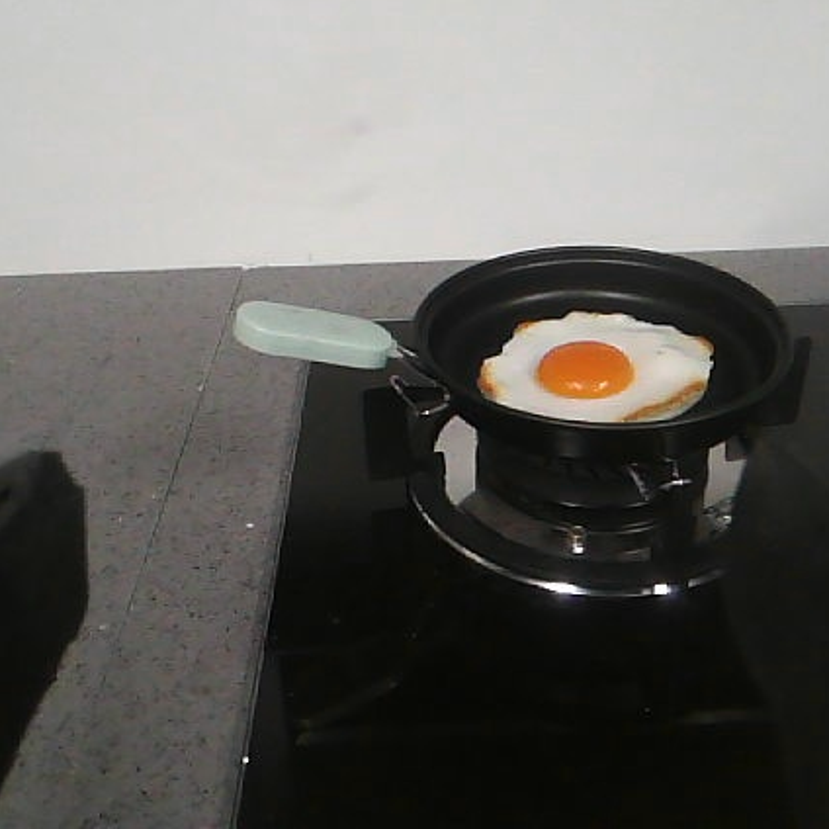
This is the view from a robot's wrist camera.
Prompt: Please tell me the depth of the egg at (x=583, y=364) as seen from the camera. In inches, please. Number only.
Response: 16.6

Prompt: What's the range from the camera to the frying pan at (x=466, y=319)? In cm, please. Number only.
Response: 47.7

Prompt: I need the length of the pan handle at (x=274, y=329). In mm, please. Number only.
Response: 68

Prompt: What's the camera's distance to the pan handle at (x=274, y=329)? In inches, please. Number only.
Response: 14.8

